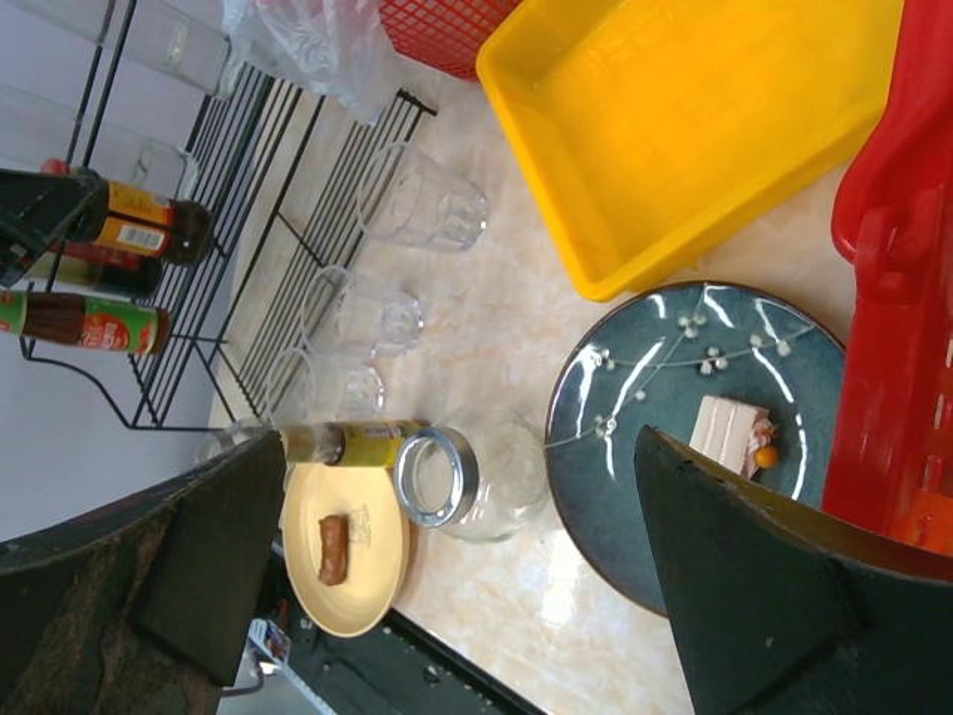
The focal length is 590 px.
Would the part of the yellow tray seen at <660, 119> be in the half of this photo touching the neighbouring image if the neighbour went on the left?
No.
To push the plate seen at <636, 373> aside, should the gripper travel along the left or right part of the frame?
Right.
